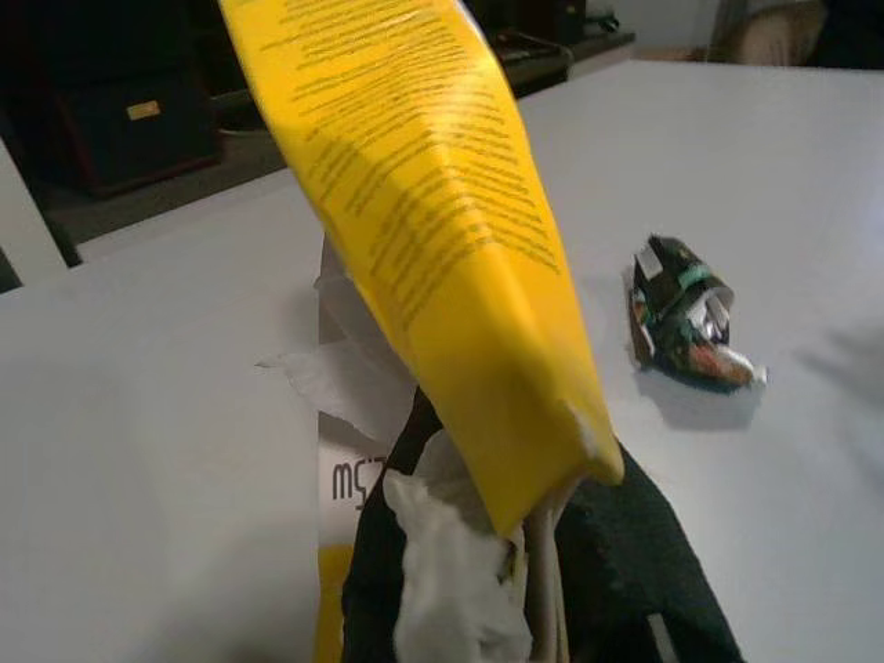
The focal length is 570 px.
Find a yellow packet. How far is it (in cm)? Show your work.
Location: (384, 97)
Endpoints: (351, 274), (538, 180)
Size in pixels = sqrt((538 - 351)**2 + (274 - 180)**2) = 209 px
Actual size ~ 2.9 cm
Depth = focal length * actual size / size in pixels = 570 * 2.9 / 209 = 7.9 cm
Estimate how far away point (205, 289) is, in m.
0.377
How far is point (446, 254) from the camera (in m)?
0.066
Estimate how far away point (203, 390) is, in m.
0.286
